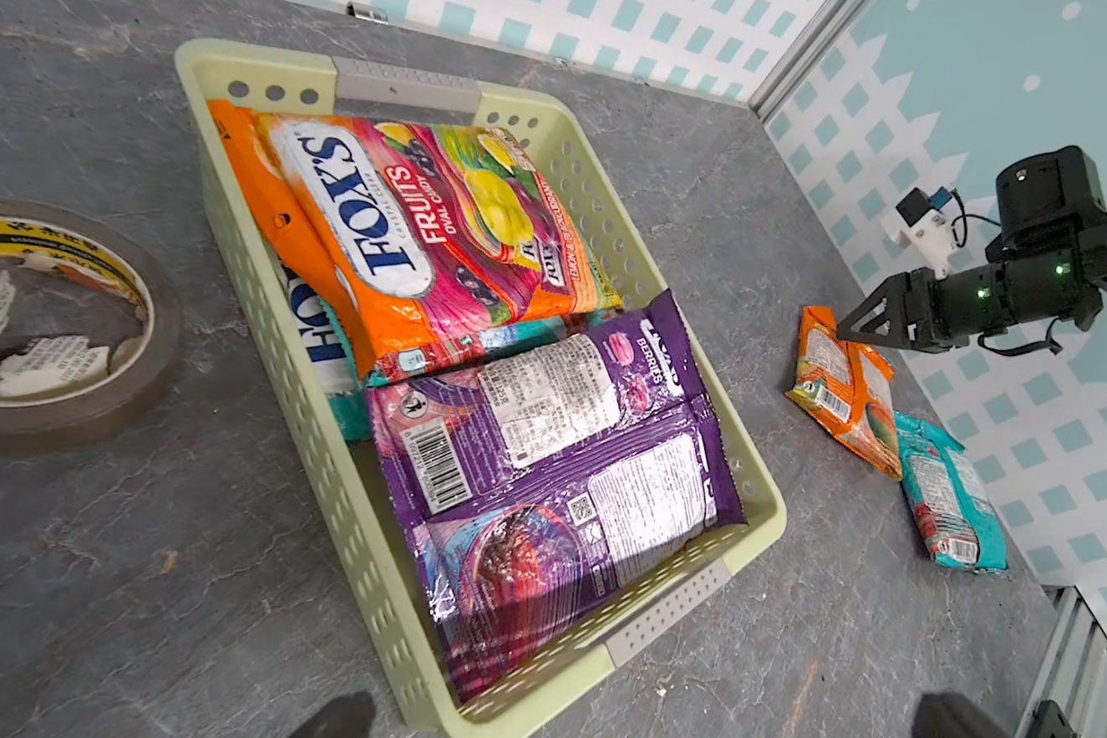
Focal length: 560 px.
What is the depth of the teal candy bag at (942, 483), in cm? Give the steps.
Physical size ≈ 16.3 cm
Edges: (916, 419), (977, 570)
Size in the image = √((977 - 916)² + (570 - 419)²) = 163 px
Depth = focal length · physical size / size in the image = 560 · 16.3 / 163 = 56.0 cm
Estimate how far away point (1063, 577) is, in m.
0.688
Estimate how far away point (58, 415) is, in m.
0.211
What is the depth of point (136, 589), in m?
0.217
